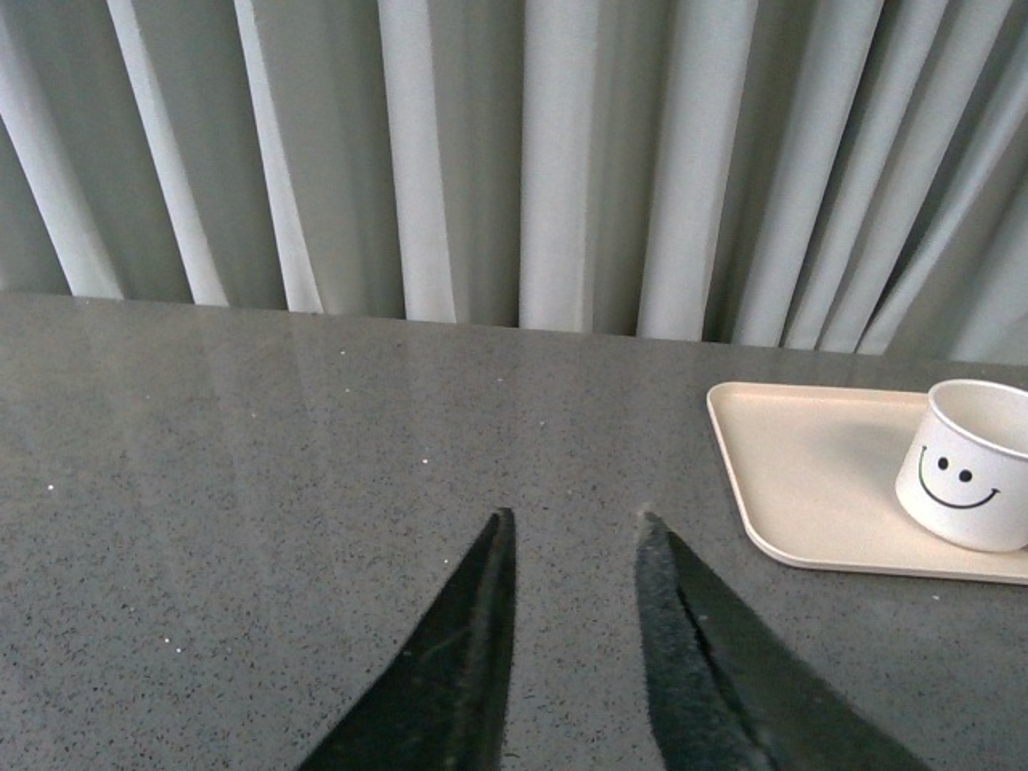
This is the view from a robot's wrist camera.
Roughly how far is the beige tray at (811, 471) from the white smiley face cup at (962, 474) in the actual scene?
Around 0.109 meters.
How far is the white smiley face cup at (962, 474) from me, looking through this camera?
0.406 meters or so.
